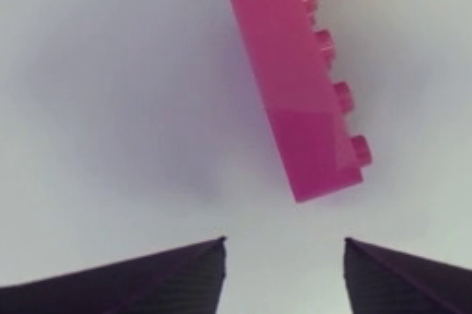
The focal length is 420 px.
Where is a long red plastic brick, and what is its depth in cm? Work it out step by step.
Position in the image: (292, 51)
Endpoints: (260, 95), (327, 74)
Apparent size = √((327 − 260)² + (95 − 74)²) = 70 px
Actual size ≈ 1.9 cm
Depth = focal length × actual size / apparent size = 420 × 1.9 / 70 = 11.4 cm
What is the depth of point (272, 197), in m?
0.14
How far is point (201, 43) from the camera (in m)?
0.14
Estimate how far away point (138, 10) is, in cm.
14.5
